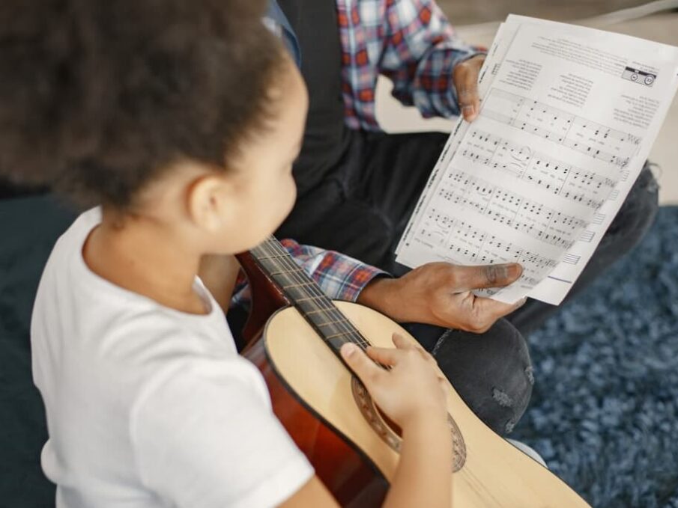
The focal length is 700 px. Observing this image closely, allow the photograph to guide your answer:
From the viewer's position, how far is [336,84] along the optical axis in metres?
1.09

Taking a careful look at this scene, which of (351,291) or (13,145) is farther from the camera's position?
(351,291)

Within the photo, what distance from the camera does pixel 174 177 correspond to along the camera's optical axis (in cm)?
51

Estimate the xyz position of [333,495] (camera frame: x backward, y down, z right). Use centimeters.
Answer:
(-71, 24, -1)

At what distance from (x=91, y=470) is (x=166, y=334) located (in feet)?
0.45

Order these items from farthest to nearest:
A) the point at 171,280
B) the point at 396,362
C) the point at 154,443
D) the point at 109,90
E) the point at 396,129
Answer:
the point at 396,129 → the point at 396,362 → the point at 171,280 → the point at 154,443 → the point at 109,90

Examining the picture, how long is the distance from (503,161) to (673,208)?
84 centimetres

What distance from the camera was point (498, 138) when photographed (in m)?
0.93

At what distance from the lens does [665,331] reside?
1342 mm

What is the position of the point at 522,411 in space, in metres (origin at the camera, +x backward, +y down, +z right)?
(-1.00, 0.22, 0.26)

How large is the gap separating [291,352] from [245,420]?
0.22 m

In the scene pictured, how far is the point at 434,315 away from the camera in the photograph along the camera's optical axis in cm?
92

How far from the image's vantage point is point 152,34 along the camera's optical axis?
430 millimetres

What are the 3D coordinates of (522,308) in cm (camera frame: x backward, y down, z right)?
(-108, 8, 28)

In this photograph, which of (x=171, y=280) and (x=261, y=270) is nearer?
(x=171, y=280)

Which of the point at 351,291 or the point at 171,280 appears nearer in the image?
the point at 171,280

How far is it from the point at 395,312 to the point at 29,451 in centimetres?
52

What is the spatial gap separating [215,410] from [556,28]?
690 millimetres

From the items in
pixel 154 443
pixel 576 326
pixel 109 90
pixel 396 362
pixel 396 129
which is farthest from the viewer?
pixel 396 129

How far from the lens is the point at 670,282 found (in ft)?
4.63

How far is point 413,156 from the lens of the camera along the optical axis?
1.15 metres

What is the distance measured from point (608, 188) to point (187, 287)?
21.1 inches

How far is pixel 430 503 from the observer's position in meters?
0.60
